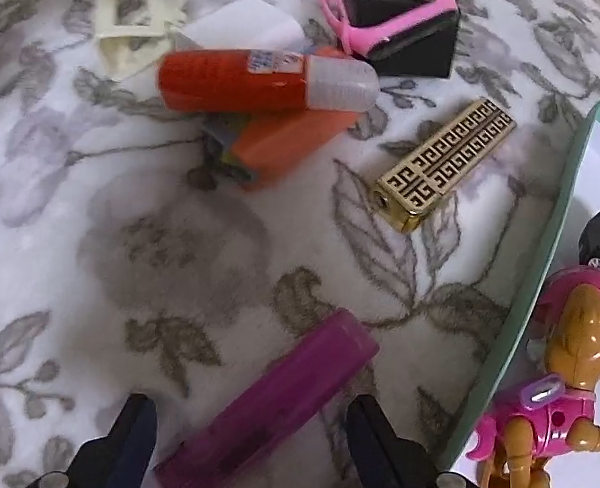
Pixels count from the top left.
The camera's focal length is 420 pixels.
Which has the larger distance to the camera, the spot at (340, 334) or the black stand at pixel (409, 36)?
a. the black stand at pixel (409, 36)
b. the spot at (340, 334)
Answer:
a
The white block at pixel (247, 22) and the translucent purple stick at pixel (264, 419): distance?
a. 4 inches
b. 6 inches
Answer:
b
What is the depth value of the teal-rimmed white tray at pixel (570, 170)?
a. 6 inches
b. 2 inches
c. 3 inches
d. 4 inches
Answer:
a
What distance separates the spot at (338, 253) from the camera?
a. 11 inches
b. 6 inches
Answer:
b
